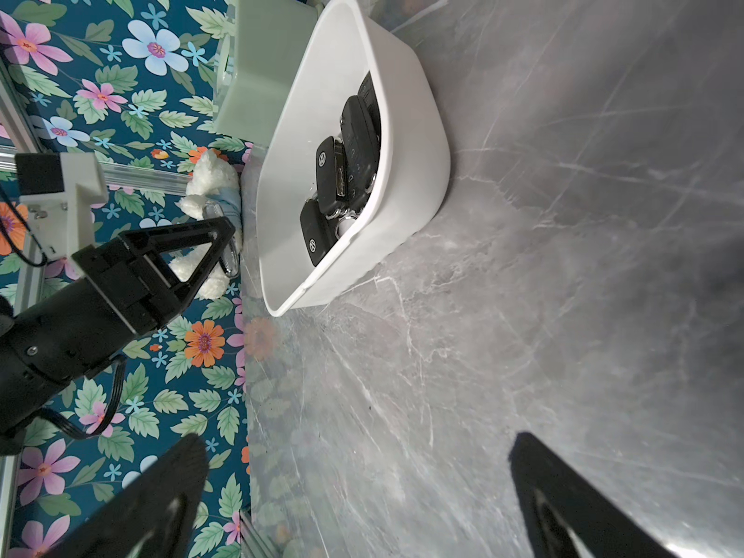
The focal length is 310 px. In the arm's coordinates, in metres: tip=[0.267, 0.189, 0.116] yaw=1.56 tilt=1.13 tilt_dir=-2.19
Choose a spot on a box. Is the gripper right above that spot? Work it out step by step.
Box: at (411, 159)
Where the gripper would land: (551, 396)
Offset right in the image ~ -0.040 m
Offset up in the image ~ 0.113 m
Image right, in the arm's axes = (cos(yaw), sin(yaw)) = (cos(1.56), sin(1.56)) = (0.011, 1.000)
Image up, in the arm's axes = (-sin(yaw), cos(yaw)) = (-1.000, 0.011)
Move = offset right * image right + offset up * image up = -0.040 * (0.011, 1.000) + 0.113 * (-1.000, 0.011) = (-0.113, -0.039) m
New position = tip + move = (0.267, 0.189) + (-0.113, -0.039) = (0.154, 0.150) m
Length of the move = sqrt((-0.113)**2 + (-0.039)**2) = 0.120 m
Lined up (within 0.02 m)? 0.120 >= 0.02, so no
